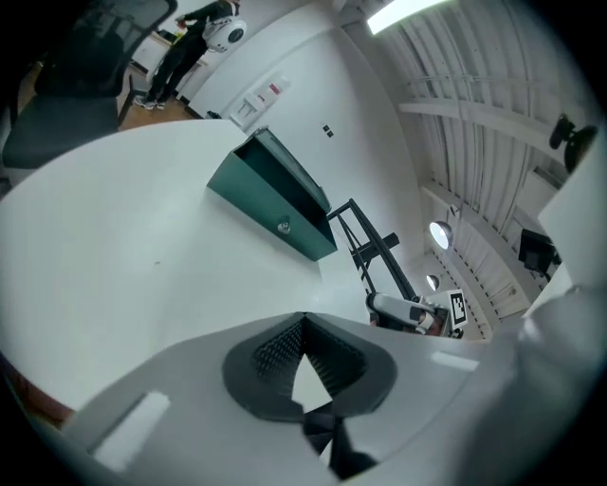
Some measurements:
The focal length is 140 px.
Query: Could you estimate how far the surface at x=337, y=203 is from the camera? I need it in meters. Leave out the unit.
Result: 2.85
Query: Tell me the distance from the camera to the surface at x=373, y=220. I need it in meters. Leave out the unit.
Result: 3.20
Query: does the surface at x=390, y=217 exceed 7 metres in distance from the camera
True or false?
Result: False
Query: For this image, determine the depth of the surface at x=322, y=122. I need it in meters. Leave out the unit.
Result: 1.87
Query: Which is the far one, the surface at x=275, y=257 or the surface at x=379, y=269?
Result: surface at x=379, y=269
Query: Compute the depth of the surface at x=213, y=247 in camera coordinates. I need it in meters. Leave out the unit.
Result: 0.13
